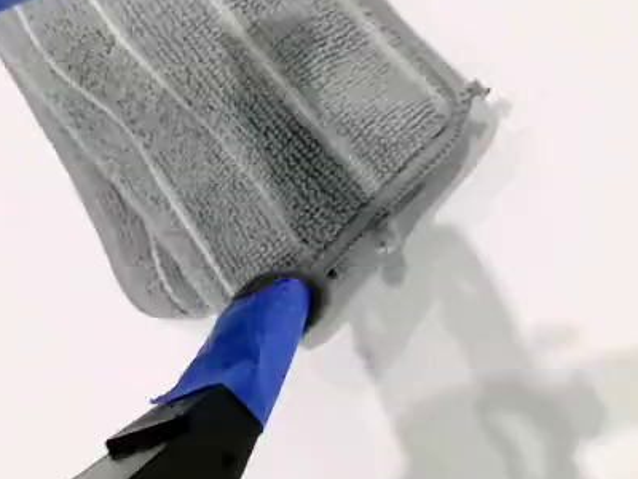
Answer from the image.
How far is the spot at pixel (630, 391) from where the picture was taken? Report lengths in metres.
Estimated at 0.159 m.

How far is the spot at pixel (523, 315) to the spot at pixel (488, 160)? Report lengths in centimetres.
Looks like 3.7 cm.

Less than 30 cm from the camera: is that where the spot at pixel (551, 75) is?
yes

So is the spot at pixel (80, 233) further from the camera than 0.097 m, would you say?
yes

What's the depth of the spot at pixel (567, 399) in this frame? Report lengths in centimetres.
The camera is 16.6 cm from the spot at pixel (567, 399).

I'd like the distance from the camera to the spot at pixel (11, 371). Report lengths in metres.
Its depth is about 0.265 m.

